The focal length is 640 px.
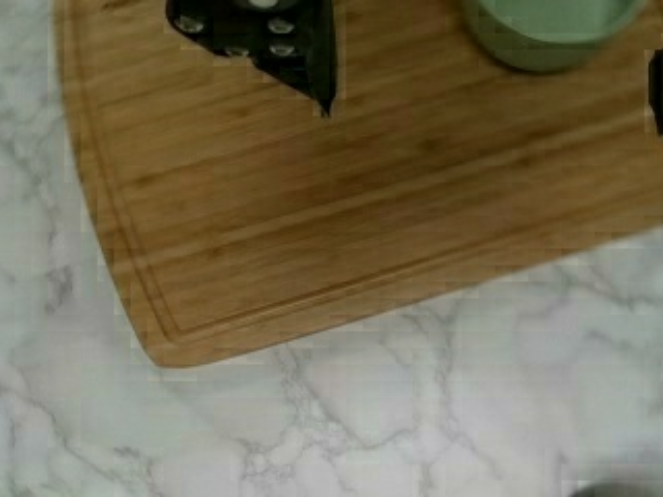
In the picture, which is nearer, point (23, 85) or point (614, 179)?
point (614, 179)

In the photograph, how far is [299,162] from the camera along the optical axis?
422 millimetres

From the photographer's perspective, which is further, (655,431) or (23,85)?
(23,85)

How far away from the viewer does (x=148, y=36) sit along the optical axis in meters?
0.442

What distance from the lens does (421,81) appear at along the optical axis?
1.398 feet

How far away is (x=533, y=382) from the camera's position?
405mm

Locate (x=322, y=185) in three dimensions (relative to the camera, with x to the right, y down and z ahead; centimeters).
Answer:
(-0.6, -4.1, 41.8)

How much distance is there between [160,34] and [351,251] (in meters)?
0.199

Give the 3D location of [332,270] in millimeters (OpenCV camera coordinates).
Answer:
(1, 14, 408)

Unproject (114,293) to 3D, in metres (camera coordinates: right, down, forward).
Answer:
(-0.141, 0.029, 0.428)

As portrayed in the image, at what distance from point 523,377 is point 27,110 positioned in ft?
1.244

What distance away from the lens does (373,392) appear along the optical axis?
1.337 feet

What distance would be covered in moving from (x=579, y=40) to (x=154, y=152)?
0.277 meters

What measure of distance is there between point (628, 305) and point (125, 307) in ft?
1.061

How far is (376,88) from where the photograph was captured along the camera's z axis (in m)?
0.427

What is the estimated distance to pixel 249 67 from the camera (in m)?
0.435

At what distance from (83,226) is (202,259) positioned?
0.290 feet

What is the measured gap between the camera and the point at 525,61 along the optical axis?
407 millimetres

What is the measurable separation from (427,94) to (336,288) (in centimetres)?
14.4

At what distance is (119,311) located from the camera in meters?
0.426
